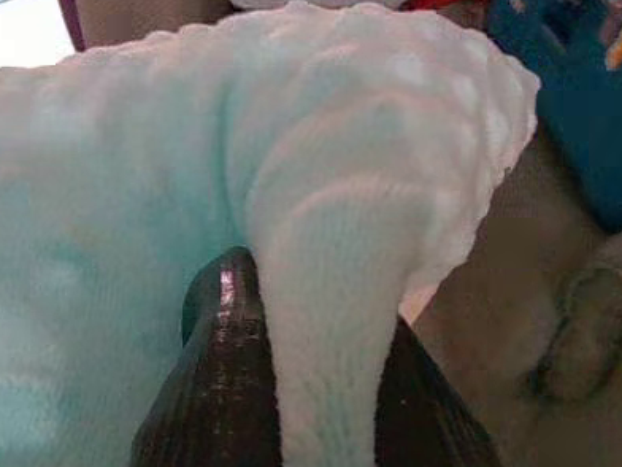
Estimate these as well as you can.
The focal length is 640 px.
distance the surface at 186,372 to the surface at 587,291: 60.7 cm
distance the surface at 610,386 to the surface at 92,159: 61.6 cm
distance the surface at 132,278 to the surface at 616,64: 69.4 cm
